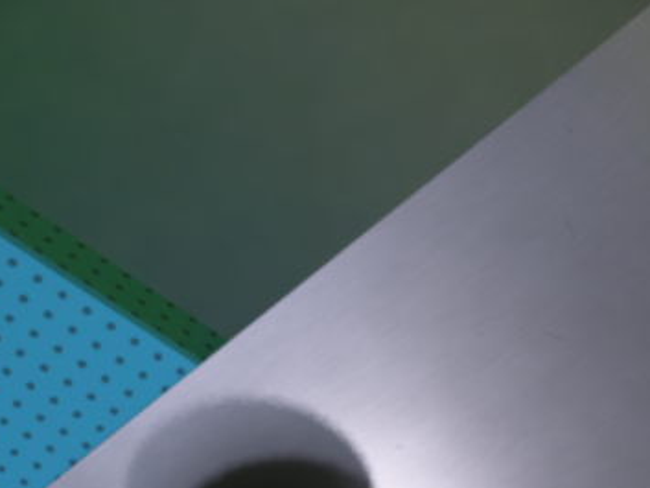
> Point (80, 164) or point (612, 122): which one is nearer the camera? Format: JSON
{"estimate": "point (612, 122)"}
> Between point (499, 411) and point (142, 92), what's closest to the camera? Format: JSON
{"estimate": "point (499, 411)"}
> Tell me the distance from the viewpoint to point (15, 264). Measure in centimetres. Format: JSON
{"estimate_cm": 31.8}
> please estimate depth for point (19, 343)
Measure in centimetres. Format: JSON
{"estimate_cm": 33.2}
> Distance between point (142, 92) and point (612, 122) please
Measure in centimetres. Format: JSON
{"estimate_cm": 84.0}
